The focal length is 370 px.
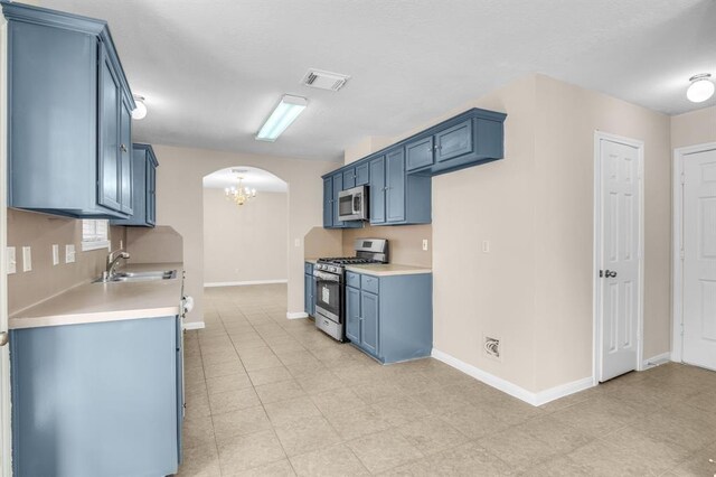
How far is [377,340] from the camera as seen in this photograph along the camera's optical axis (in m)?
3.64

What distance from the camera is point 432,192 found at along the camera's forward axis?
3902mm

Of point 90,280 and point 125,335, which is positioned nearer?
point 125,335

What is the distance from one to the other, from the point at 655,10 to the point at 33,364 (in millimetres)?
3540

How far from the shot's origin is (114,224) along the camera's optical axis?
4.14m

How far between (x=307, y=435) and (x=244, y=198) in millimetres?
6890

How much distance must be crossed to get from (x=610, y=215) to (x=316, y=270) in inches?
132

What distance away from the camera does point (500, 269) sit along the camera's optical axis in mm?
3018

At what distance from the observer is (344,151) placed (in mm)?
5406

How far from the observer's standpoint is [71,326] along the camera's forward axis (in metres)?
1.71

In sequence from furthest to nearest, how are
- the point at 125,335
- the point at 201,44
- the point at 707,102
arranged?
the point at 707,102
the point at 201,44
the point at 125,335

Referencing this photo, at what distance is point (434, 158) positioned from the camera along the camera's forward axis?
3.34 metres

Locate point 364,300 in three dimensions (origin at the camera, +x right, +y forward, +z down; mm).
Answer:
(65, 3902, 652)

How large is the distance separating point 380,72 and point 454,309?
2191 mm

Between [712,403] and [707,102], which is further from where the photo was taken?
[707,102]

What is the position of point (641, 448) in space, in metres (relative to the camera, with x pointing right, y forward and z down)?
(1.67, 2.19, 1.24)

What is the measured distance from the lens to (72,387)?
5.61 ft

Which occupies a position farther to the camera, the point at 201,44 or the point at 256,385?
the point at 256,385

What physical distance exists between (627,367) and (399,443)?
7.97ft

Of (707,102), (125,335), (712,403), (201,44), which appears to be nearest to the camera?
(125,335)

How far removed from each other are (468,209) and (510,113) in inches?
34.1

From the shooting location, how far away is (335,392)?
2.98m

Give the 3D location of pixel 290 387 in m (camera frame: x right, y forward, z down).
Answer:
(-0.56, 3.07, 1.23)
